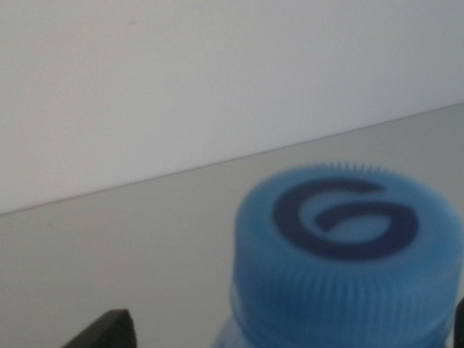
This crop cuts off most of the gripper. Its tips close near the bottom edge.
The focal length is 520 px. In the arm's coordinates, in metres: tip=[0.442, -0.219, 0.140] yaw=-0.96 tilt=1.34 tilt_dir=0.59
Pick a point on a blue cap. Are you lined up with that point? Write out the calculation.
Blue cap: pixel (349, 259)
Where the gripper would land, going straight down: below the image
Gap right in the image ≈ 0.047 m
Gap up in the image ≈ 0.163 m
Image right, in the arm's axes = (cos(yaw), sin(yaw)) = (cos(-0.96), sin(-0.96)) = (0.574, -0.819)
Image up, in the arm's axes = (-sin(yaw), cos(yaw)) = (0.819, 0.574)
Move = gap right × image right + gap up × image up = 0.047 × (0.574, -0.819) + 0.163 × (0.819, 0.574) = (0.160, 0.055) m
New position = tip + move = (0.442, -0.219) + (0.160, 0.055) = (0.602, -0.164) m
Distance to move = √(0.160² + 0.055²) = 0.169 m
Lined up (within 0.02 m)? 0.169 ≥ 0.02, so no
